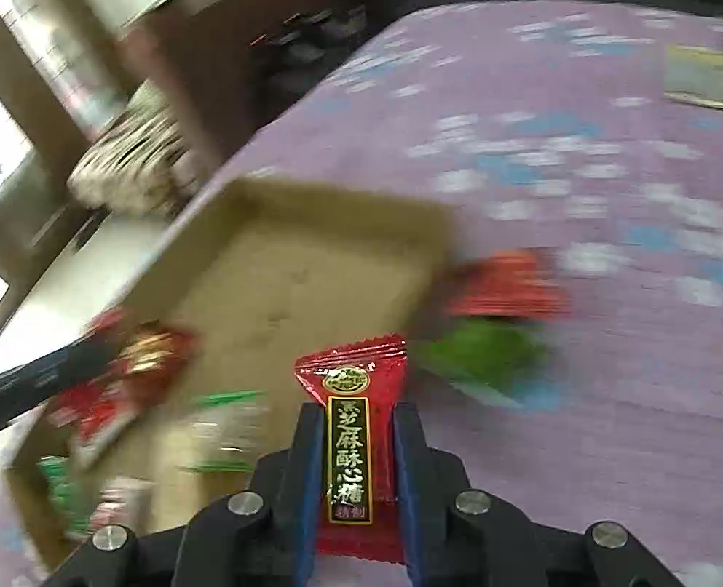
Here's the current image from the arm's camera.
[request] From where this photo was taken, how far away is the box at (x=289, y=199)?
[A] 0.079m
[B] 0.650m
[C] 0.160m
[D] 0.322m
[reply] [D] 0.322m
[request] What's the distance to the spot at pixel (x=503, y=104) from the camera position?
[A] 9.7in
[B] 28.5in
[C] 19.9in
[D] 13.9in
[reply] [D] 13.9in
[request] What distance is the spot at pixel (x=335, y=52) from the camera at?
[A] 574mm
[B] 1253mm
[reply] [B] 1253mm
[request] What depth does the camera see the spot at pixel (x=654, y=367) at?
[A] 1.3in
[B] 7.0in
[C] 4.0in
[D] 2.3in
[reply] [B] 7.0in
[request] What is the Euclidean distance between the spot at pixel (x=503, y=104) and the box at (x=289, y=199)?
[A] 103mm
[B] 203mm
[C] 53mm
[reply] [B] 203mm
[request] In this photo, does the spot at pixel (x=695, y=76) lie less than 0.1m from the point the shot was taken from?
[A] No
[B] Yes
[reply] [A] No
